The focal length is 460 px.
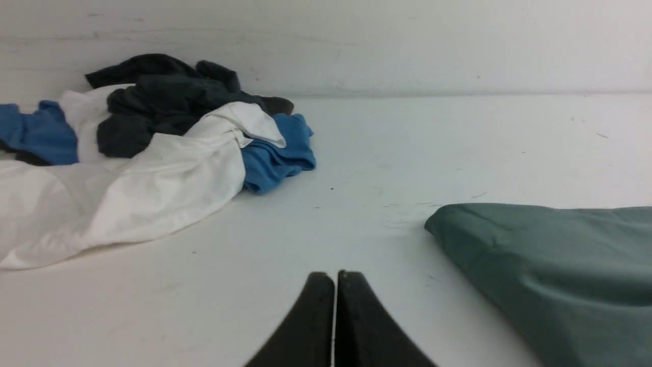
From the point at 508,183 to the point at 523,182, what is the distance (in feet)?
0.067

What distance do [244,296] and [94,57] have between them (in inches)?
22.56

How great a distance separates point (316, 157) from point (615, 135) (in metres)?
0.469

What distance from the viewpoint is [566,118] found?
0.768 meters

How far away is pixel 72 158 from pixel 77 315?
24.5 cm

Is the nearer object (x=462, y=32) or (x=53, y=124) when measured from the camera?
(x=53, y=124)

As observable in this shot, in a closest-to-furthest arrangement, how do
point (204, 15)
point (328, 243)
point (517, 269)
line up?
1. point (517, 269)
2. point (328, 243)
3. point (204, 15)

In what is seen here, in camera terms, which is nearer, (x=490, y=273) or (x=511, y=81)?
(x=490, y=273)

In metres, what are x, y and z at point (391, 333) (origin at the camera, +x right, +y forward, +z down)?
(0.012, 0.085, 0.027)

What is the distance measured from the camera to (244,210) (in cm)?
50.6

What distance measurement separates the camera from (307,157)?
1.920 feet

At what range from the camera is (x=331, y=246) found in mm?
453

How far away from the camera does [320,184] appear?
556 mm

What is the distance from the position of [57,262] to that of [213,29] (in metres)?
0.480

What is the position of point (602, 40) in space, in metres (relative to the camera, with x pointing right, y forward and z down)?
(0.507, 0.854, -0.276)

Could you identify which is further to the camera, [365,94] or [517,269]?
[365,94]

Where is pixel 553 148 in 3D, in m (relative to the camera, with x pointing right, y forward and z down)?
(0.322, 0.662, -0.058)

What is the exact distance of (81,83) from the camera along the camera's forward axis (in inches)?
30.76

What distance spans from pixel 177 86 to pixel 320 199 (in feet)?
0.761

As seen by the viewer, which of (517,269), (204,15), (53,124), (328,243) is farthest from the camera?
(204,15)

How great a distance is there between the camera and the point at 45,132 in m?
0.579

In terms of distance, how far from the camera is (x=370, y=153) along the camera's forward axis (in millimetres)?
637

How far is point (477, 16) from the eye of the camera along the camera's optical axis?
80.7 centimetres
